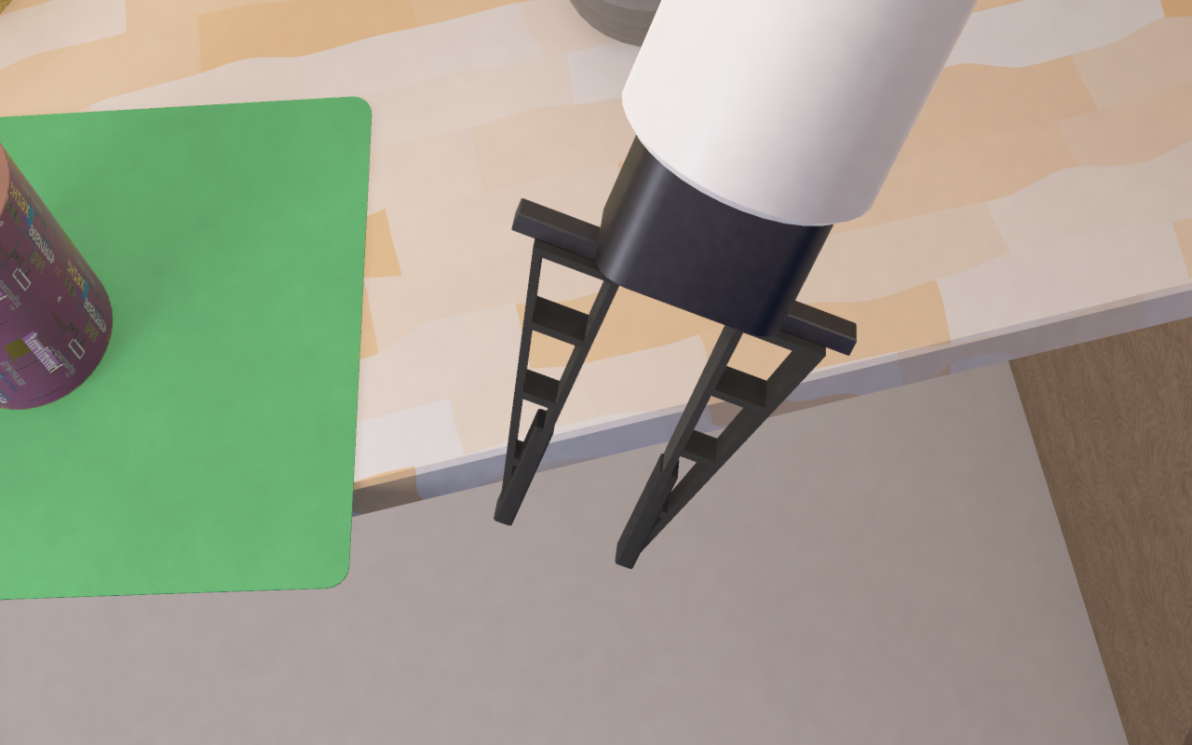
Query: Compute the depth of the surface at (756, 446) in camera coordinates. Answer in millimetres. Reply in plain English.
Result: About 1797 millimeters from the camera.
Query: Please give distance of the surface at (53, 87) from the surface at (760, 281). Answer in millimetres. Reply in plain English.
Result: My estimate is 425 millimeters.
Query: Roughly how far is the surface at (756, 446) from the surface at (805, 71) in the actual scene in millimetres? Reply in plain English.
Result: Just about 1242 millimeters.
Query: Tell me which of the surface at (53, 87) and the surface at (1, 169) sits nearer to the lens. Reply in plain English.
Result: It looks like the surface at (1, 169) is nearer.
